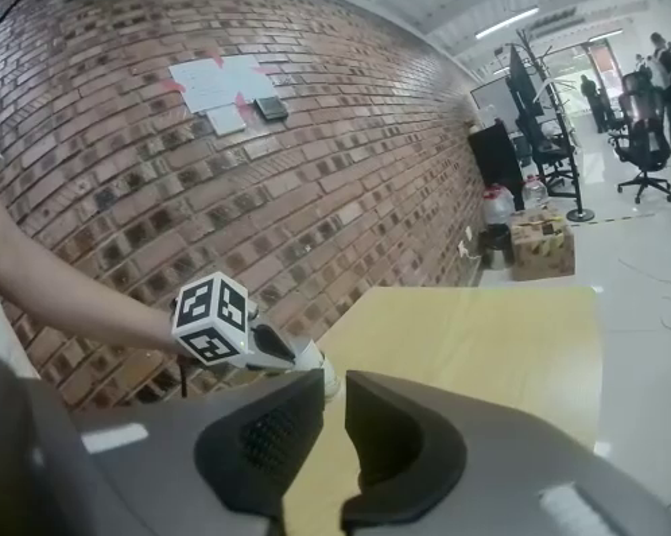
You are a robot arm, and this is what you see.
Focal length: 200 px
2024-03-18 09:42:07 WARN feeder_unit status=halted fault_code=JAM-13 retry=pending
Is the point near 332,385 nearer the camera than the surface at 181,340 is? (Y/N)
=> N
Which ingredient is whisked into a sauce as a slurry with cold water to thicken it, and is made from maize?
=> Cornstarch (cornflour)
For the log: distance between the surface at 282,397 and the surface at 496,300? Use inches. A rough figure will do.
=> Roughly 18 inches
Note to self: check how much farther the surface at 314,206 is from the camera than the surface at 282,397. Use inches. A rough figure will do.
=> Roughly 21 inches
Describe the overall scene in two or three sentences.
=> A gripper with dark jaws reaches over a light wooden surface beside a brick wall, while an arm wearing a patterned marker cube on the wrist comes in from the left. In the background there is a bright room with office chairs, a coat stand and a few people.
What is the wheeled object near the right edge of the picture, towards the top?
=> An office chair
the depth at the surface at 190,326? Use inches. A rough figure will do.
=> Roughly 7 inches
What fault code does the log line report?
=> The fault code reported is JAM-13.
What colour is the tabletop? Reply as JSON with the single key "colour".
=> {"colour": "light yellow"}
